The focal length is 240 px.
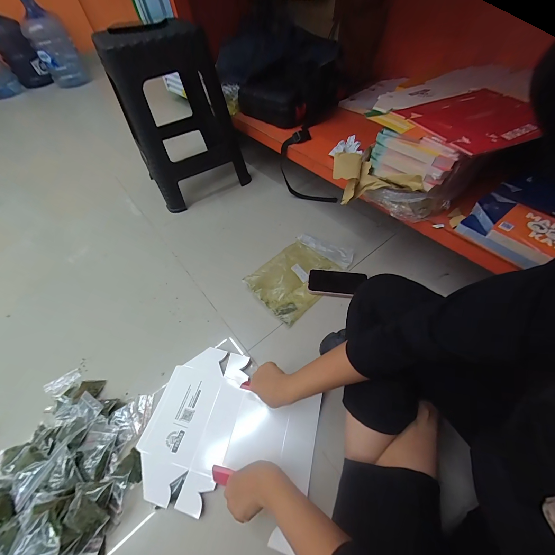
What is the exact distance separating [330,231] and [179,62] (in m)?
0.745

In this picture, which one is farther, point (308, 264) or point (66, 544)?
point (308, 264)

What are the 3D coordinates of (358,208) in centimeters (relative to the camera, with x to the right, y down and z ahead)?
(29.1, -24.5, 85.4)

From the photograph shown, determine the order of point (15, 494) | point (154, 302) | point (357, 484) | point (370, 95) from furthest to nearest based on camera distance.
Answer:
point (370, 95) → point (154, 302) → point (15, 494) → point (357, 484)

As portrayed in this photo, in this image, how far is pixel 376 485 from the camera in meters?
0.342

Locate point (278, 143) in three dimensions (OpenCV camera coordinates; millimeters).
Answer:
(2, -467, 831)

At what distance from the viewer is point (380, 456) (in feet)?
1.256

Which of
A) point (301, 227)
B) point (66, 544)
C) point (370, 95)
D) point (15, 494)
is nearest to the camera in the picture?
point (66, 544)

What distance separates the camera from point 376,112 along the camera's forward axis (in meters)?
0.562

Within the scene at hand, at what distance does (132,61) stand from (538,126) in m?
0.954

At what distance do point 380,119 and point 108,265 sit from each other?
94.0 cm

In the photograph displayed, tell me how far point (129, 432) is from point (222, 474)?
227mm

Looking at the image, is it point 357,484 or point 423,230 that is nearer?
point 357,484

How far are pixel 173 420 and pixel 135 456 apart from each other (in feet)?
0.289

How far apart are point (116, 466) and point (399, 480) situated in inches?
20.08

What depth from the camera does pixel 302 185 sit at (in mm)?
996

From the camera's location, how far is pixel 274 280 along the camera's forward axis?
2.228 feet

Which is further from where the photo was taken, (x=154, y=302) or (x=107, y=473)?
(x=154, y=302)

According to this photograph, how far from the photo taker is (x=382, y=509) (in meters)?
0.312

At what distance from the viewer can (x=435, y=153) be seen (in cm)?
46.1

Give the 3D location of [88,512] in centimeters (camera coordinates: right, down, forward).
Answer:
(-32.8, 40.8, 41.6)

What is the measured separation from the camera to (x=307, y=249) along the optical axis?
76.0 centimetres

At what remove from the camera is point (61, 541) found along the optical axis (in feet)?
1.266
